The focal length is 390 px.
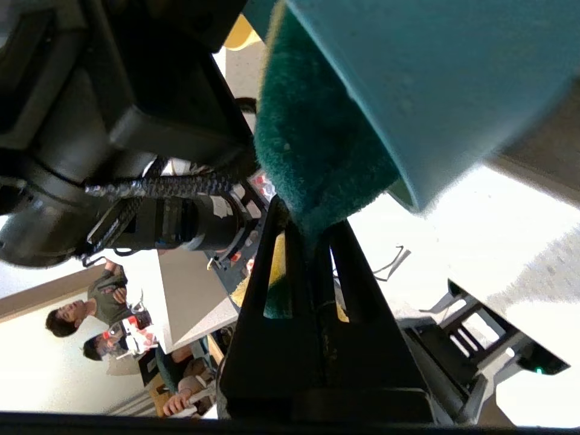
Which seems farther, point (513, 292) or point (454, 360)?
point (454, 360)

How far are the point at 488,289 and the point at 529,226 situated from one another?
0.060 meters

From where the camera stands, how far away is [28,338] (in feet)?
10.530

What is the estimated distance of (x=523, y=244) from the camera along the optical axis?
10.14 inches

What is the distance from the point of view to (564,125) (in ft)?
1.033

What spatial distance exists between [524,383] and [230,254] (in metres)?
0.871

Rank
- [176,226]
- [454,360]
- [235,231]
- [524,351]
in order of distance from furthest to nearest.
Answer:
[524,351]
[454,360]
[235,231]
[176,226]

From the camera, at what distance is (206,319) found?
178.3 centimetres

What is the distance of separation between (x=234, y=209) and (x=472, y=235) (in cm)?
37.4

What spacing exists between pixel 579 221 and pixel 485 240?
0.060 m

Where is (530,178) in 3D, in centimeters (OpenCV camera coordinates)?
(14.6, -2.4, 24.5)

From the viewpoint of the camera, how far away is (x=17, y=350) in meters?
3.169

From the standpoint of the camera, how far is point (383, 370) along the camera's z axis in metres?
0.078

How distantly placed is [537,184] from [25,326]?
3.911 meters

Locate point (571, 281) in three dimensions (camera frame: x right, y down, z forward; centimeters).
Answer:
(16.8, 3.8, 24.1)

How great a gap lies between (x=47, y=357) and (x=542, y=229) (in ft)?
13.272

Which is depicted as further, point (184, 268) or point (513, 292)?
point (184, 268)

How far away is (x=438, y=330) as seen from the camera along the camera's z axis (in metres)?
0.875

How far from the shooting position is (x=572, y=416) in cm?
92.9

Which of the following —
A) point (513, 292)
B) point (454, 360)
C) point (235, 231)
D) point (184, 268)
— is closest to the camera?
point (513, 292)

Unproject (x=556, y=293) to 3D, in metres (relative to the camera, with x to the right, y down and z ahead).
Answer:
(0.165, 0.047, 0.250)

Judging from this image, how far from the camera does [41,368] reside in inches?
130.48
